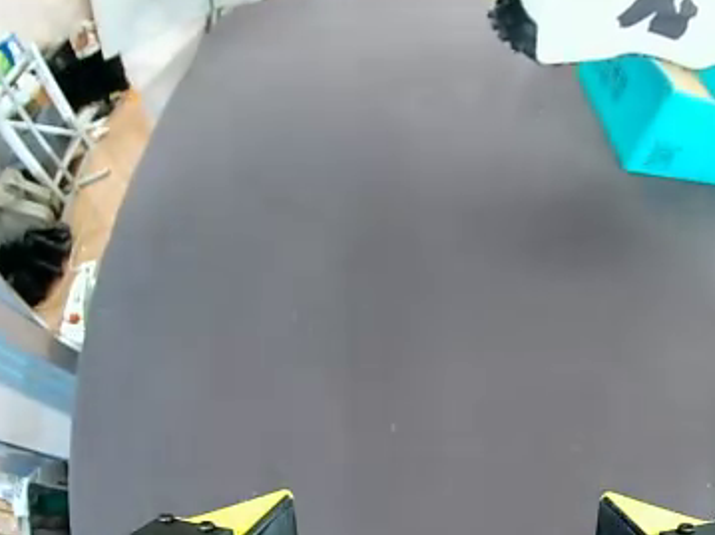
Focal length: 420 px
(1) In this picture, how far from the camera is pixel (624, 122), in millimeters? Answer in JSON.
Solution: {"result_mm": 426}
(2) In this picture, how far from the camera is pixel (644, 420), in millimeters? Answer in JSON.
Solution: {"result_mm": 288}
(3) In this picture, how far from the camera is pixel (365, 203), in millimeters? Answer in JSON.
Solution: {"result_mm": 438}
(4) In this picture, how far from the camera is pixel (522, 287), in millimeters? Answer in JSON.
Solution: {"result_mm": 369}
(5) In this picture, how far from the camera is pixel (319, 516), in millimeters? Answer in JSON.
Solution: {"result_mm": 288}
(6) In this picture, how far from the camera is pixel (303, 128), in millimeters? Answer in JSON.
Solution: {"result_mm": 517}
